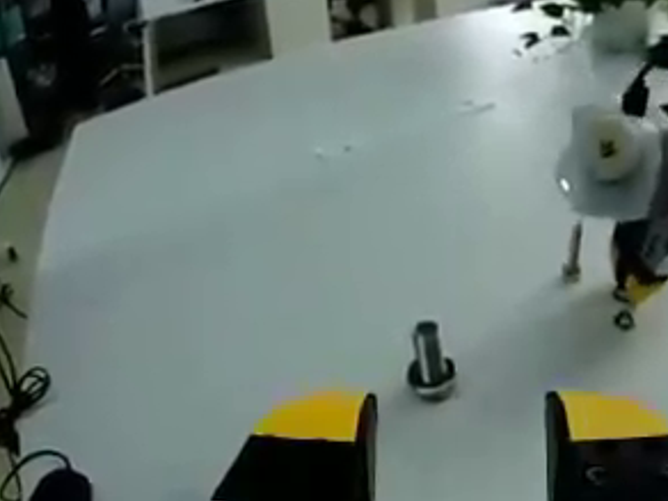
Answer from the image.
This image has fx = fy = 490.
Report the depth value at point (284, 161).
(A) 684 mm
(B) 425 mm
(A) 684 mm
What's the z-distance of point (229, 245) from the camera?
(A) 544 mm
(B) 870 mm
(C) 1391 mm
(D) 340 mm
(A) 544 mm
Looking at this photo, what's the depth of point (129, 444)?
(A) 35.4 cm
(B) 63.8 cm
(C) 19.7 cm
(A) 35.4 cm
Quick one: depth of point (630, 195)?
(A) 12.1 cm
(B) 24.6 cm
(B) 24.6 cm
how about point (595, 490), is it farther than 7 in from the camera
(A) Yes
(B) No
(B) No
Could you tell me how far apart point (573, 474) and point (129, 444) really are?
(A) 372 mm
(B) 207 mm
(A) 372 mm
